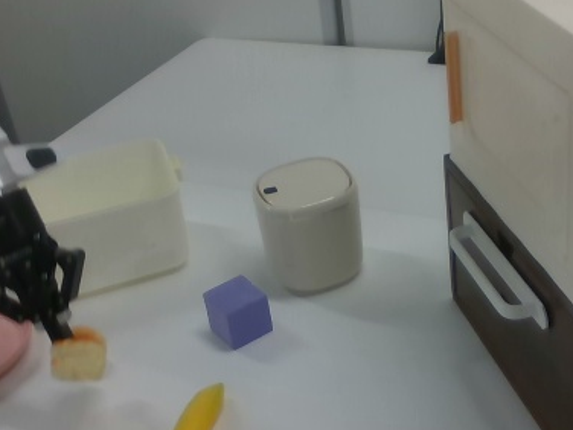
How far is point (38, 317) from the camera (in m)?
1.015
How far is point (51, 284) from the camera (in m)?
1.016
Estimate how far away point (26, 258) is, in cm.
99.4
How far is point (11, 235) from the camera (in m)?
0.976
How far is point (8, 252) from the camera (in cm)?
100.4
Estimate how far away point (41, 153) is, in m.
1.007
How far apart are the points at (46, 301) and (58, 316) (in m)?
0.022
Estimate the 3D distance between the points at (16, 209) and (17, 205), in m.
0.006
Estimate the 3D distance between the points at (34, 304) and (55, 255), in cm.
6.0
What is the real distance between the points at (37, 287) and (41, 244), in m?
0.047
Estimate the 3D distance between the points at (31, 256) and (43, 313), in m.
0.066
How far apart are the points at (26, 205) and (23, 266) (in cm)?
6.6
